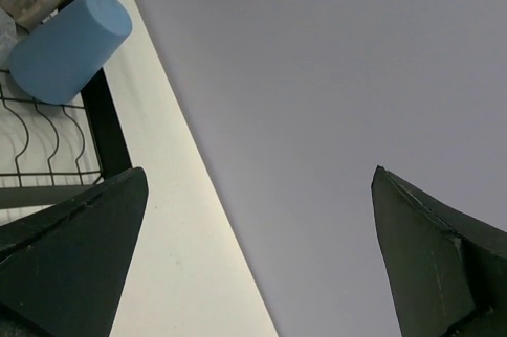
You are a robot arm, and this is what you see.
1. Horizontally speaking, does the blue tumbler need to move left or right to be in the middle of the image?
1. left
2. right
2. right
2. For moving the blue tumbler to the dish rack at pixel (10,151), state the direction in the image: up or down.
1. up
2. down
2. down
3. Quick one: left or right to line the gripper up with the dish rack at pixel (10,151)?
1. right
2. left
2. left
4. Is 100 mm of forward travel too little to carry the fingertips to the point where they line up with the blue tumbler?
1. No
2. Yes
2. Yes
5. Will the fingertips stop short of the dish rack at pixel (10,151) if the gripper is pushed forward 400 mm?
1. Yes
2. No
2. No
